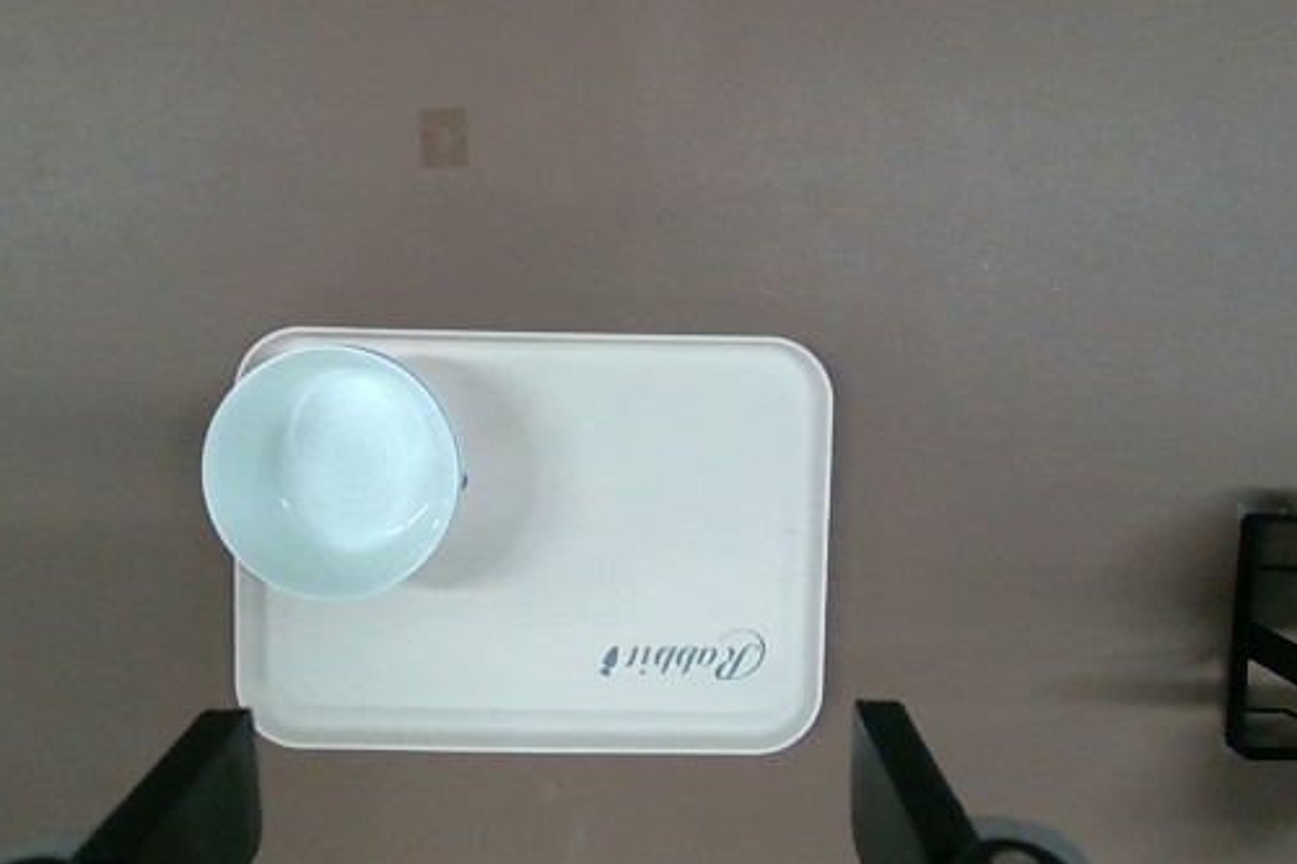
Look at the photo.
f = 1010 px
If someone blew on the white bowl near [330, 463] from the side facing the middle of the photo, which way would it drift in the image, left or right?
left
After spinning the image a full circle, would the white bowl near [330, 463] lie right or left of centre?
left
